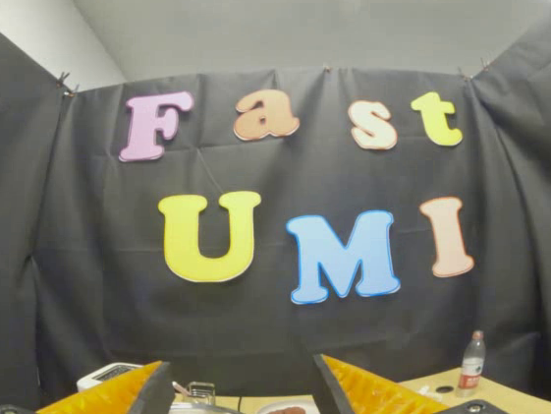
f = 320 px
So is point <97, 73> further from the camera than 1 m, would you say?

yes

What's the distance to point <427, 334> from the camera position? Use meters.

0.94 m, roughly.

Point <260, 380> is it farther from camera than point <323, 7>?

no

